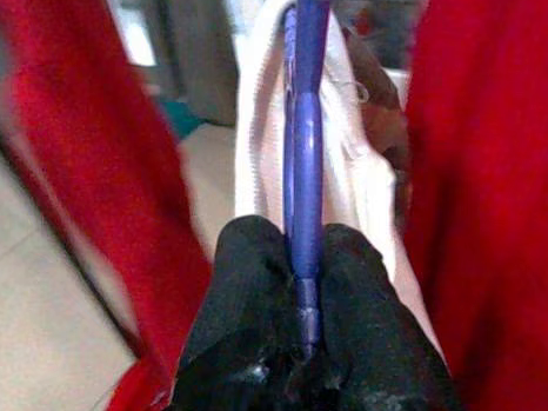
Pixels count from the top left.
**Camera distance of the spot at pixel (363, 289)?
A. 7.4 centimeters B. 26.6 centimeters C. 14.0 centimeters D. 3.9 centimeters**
A

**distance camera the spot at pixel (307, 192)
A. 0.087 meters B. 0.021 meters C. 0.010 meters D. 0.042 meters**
A

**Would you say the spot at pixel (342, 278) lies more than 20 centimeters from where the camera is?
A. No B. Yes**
A

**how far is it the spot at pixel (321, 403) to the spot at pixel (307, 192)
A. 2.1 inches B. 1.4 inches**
B

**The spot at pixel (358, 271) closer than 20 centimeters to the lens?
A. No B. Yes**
B

